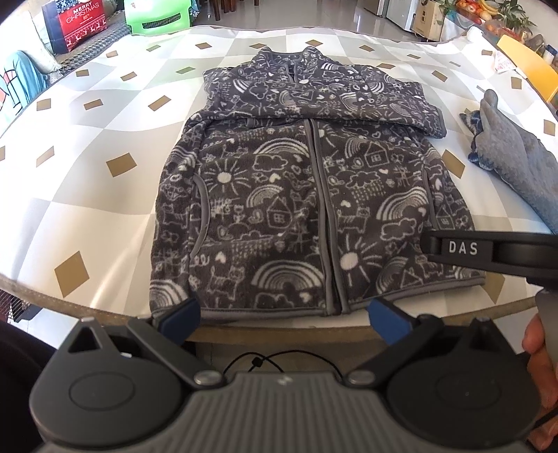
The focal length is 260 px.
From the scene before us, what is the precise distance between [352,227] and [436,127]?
0.809ft

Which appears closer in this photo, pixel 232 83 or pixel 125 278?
pixel 125 278

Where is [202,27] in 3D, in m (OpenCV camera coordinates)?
(-0.297, -0.771, 0.669)

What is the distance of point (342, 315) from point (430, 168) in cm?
23.0

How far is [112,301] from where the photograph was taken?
8.95 inches

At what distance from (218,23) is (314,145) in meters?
2.07

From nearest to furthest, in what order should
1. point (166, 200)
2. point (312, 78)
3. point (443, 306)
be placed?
point (443, 306) < point (166, 200) < point (312, 78)

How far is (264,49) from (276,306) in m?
0.51

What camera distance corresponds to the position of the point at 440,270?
0.819 ft

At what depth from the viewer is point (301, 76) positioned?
0.43 m

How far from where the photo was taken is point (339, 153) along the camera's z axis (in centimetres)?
31.9

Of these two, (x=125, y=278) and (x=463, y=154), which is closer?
(x=125, y=278)

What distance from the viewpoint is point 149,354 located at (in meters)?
0.07

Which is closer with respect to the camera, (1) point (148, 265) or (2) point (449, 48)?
(1) point (148, 265)

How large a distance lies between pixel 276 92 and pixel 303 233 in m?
0.26

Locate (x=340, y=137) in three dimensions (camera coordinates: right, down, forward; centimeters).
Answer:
(7.3, -13.6, 31.9)

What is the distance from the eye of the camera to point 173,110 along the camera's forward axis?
406 mm

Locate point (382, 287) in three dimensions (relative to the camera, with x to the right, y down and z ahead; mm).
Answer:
(98, 47, 246)

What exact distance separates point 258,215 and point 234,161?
3.35 inches

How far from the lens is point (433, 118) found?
0.33 m

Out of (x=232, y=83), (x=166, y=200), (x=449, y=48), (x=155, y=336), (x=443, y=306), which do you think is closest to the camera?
(x=155, y=336)

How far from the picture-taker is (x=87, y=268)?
238 mm

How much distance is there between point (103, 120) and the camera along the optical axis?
37.6 cm
